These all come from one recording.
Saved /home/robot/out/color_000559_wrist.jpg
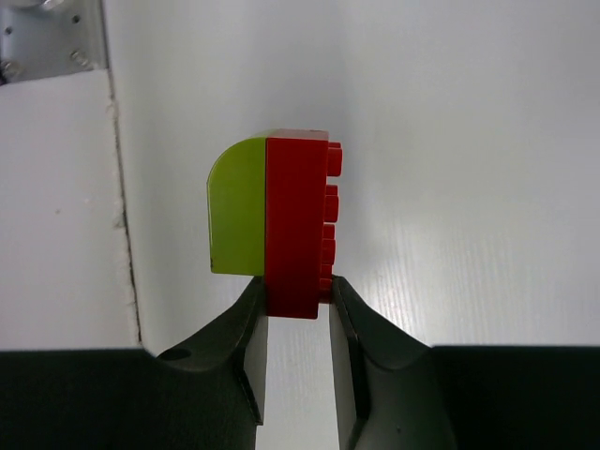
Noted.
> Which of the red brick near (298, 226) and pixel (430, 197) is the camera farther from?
Pixel (430, 197).
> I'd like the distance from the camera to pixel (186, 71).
Approximately 28.9 cm.
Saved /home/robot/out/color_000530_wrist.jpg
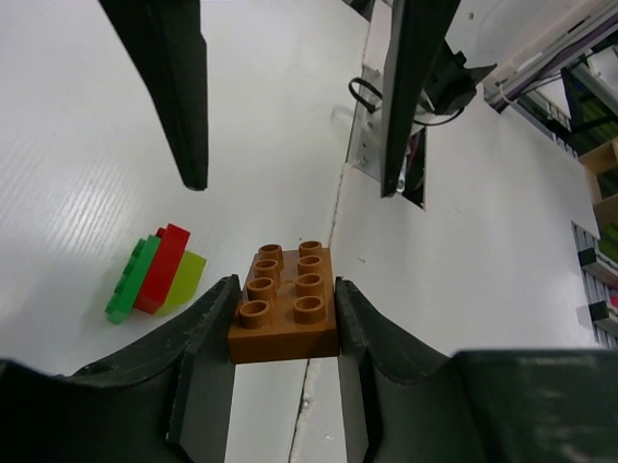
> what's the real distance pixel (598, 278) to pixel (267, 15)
Approximately 71.6 cm.
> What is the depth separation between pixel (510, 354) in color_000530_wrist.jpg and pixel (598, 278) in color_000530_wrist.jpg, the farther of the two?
Approximately 73.7 cm.
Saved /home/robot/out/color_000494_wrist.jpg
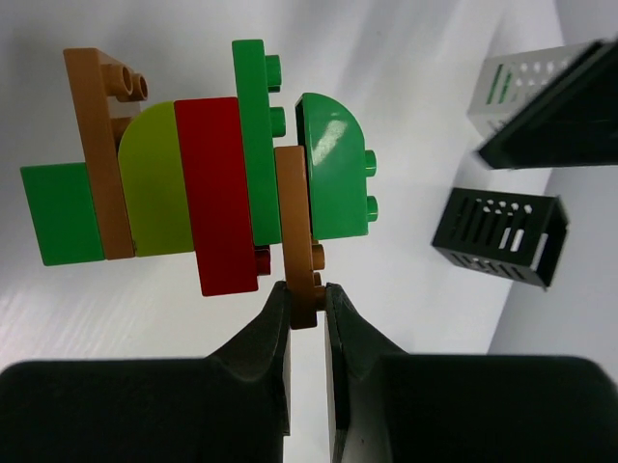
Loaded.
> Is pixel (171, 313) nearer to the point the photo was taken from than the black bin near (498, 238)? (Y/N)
Y.
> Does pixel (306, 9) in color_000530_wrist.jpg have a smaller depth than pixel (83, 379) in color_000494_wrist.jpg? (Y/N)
N.
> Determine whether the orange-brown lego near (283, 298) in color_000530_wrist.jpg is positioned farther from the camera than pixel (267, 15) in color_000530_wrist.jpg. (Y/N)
N.
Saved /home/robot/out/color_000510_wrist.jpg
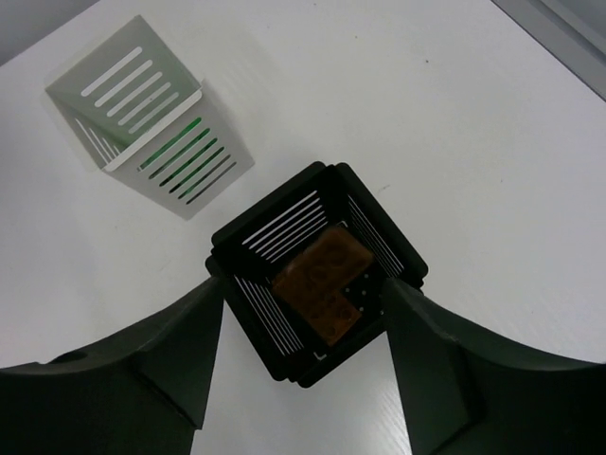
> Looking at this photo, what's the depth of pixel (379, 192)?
Approximately 29.0 cm.
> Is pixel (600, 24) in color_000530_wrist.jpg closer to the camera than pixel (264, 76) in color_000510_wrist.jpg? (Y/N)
N.
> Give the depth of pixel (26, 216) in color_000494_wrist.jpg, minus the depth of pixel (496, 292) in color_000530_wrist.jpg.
-40.9 cm.
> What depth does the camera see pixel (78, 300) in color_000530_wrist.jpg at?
Approximately 30.4 cm.
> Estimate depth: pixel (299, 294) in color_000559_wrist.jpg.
Approximately 12.8 cm.
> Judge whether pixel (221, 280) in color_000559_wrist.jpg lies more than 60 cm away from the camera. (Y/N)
N.
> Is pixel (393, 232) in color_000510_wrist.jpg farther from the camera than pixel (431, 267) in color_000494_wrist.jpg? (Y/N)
N.
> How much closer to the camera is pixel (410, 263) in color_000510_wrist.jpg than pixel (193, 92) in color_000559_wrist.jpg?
11.9 cm.
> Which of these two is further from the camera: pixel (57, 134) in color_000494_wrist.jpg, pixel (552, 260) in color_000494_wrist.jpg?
Pixel (552, 260) in color_000494_wrist.jpg.
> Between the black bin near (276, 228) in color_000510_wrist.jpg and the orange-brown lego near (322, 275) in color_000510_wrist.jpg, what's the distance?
Approximately 6.7 cm.
